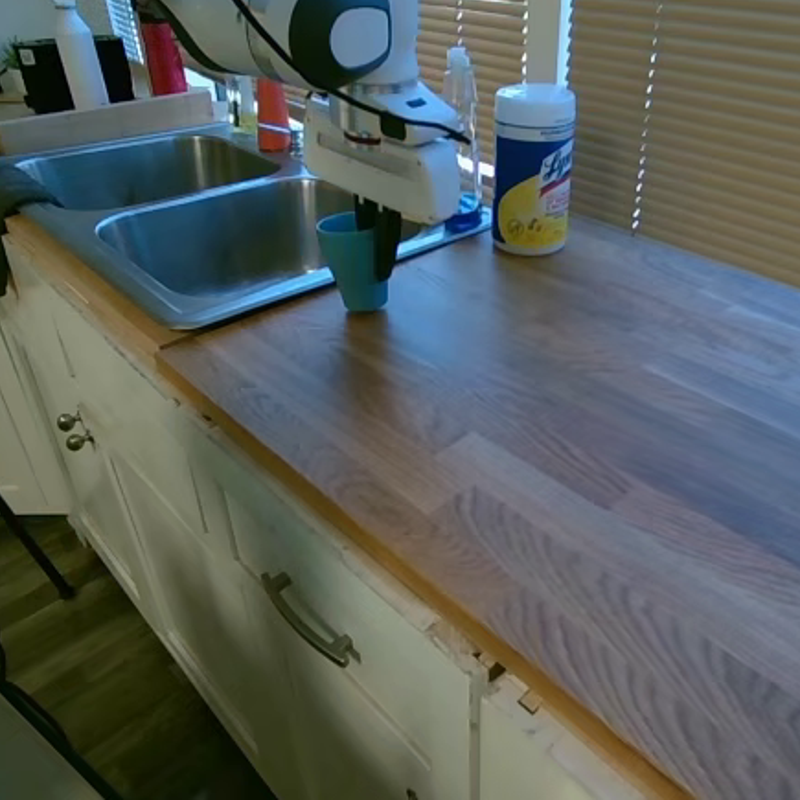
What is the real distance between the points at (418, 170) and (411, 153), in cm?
1.8
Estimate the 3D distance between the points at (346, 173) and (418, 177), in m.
0.106
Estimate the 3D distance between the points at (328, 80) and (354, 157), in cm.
15.2
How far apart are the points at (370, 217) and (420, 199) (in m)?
0.093
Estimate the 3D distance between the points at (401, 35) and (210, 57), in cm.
16.6
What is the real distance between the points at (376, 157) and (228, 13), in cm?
18.7
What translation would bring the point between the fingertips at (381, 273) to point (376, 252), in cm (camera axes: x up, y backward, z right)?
1.9, 2.6, -0.3
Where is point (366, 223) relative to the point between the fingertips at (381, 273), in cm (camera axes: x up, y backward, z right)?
4.9, 3.7, -1.1
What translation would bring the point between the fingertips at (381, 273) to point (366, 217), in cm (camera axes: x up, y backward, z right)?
5.4, 4.1, -1.0
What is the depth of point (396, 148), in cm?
67.5
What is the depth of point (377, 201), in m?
0.750
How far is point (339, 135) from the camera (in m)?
0.736
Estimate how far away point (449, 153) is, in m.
0.682
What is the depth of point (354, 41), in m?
0.580
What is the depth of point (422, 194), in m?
0.692
